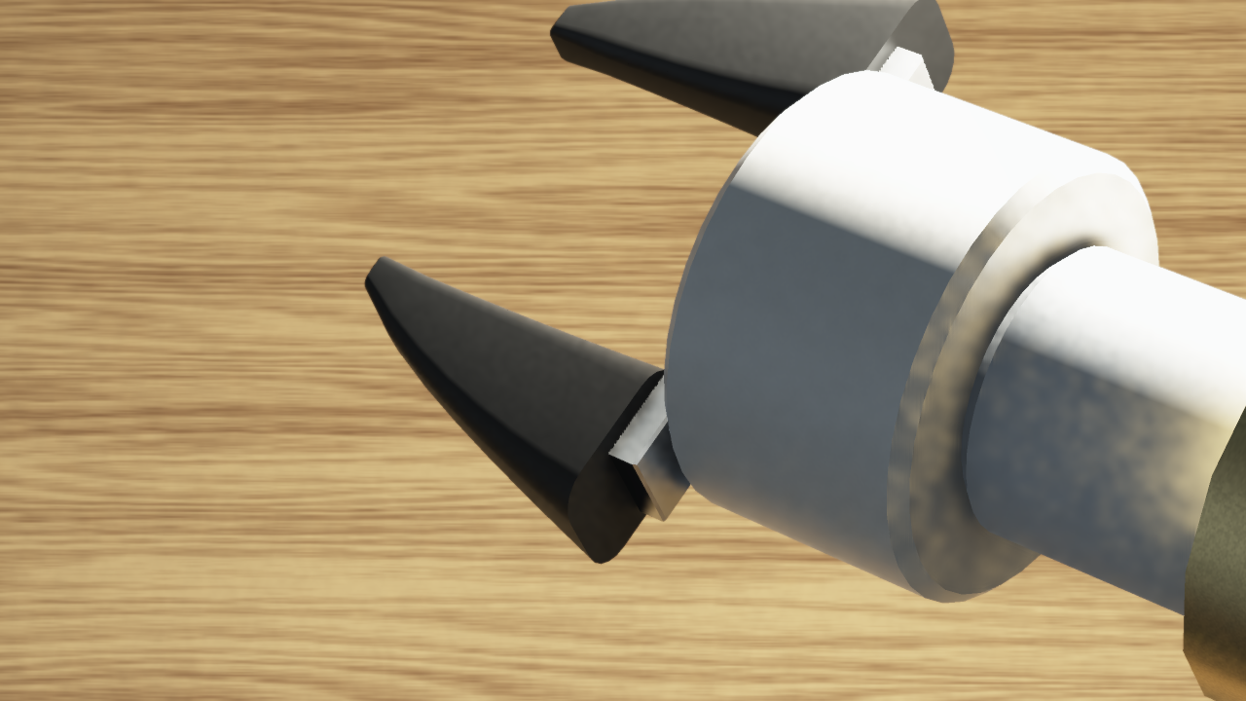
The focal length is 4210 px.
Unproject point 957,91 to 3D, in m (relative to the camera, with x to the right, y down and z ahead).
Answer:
(0.099, -0.077, 1.250)

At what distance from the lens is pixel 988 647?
1.134 meters

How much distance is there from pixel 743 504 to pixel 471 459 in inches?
18.74

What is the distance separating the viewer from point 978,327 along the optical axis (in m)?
0.671

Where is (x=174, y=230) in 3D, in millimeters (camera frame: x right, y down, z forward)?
(-130, -35, 1224)

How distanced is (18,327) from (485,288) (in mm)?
134

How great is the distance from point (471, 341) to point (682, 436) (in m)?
0.049

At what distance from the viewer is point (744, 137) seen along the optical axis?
124.1cm

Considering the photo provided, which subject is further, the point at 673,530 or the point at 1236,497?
the point at 673,530

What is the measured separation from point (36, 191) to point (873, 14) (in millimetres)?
544

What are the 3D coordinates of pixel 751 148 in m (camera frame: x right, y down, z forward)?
(0.021, -0.033, 0.690)

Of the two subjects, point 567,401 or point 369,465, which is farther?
point 369,465

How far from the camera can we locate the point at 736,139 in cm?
124.0

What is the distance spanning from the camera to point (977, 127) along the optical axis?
0.689 meters

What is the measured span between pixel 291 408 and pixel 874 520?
52.7 centimetres

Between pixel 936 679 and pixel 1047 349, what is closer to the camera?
pixel 1047 349

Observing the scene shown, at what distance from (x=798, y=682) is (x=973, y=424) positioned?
1.515ft

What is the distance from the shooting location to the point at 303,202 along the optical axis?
1.229 m

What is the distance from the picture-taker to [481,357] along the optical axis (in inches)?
28.45

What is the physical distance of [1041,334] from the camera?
66.9 cm

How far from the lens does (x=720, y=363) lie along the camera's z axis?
68.3 cm

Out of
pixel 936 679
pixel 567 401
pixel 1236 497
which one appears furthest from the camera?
pixel 936 679

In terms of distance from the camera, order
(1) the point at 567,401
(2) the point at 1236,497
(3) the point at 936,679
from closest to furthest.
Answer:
1. (2) the point at 1236,497
2. (1) the point at 567,401
3. (3) the point at 936,679
